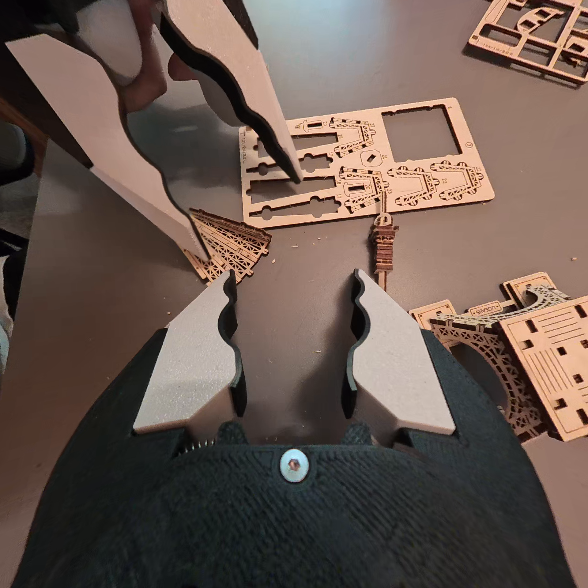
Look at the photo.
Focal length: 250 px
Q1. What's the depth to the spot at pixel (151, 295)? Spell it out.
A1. One hundred fifty-eight millimetres

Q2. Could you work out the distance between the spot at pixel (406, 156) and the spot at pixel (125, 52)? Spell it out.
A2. One hundred seventy-three millimetres

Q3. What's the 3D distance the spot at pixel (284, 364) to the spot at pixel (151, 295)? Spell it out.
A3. Ninety-six millimetres

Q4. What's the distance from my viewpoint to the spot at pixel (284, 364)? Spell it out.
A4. One hundred forty-two millimetres

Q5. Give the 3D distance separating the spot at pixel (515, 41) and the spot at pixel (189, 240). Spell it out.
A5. Three hundred four millimetres

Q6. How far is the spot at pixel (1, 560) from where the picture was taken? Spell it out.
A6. One hundred twenty-two millimetres

